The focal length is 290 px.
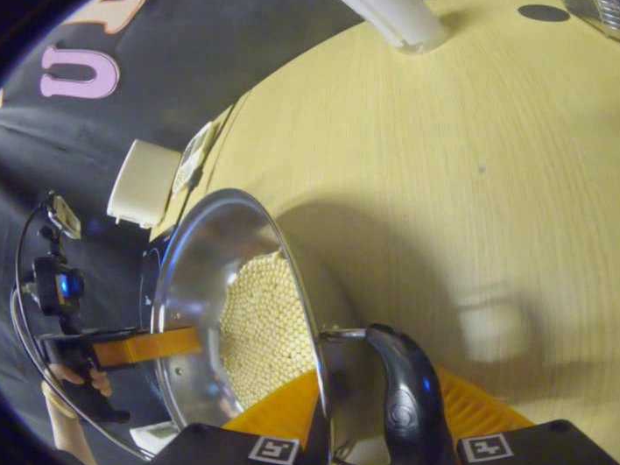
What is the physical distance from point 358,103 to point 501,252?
0.664 feet

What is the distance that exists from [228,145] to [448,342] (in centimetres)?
46.0

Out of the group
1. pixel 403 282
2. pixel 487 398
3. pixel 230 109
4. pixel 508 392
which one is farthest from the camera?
pixel 230 109

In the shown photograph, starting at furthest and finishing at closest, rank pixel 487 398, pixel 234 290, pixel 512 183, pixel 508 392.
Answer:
pixel 234 290 → pixel 512 183 → pixel 508 392 → pixel 487 398

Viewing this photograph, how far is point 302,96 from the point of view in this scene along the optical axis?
326 mm

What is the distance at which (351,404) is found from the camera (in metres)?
0.101

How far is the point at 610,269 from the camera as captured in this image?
2.90 inches

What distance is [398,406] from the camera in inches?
2.75

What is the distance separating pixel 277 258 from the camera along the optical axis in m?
0.236

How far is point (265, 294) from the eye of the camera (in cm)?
23.7

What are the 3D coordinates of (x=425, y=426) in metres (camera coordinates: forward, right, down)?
(0.061, 0.031, 0.068)

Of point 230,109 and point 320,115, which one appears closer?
point 320,115

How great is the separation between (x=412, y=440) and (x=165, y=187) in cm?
76.1

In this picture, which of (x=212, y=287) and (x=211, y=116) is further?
(x=211, y=116)

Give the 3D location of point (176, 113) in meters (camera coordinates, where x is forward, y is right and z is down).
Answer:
(0.510, -0.306, -0.289)

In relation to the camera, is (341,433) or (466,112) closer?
(341,433)

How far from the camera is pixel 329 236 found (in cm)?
21.7

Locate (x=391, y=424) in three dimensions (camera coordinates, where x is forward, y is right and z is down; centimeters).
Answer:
(7.0, 2.3, 7.2)

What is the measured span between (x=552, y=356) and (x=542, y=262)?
0.187 ft

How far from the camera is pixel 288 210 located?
0.877 feet

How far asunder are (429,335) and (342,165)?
0.164m

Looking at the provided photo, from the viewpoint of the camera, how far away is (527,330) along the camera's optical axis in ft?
0.327

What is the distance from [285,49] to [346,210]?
0.366 metres
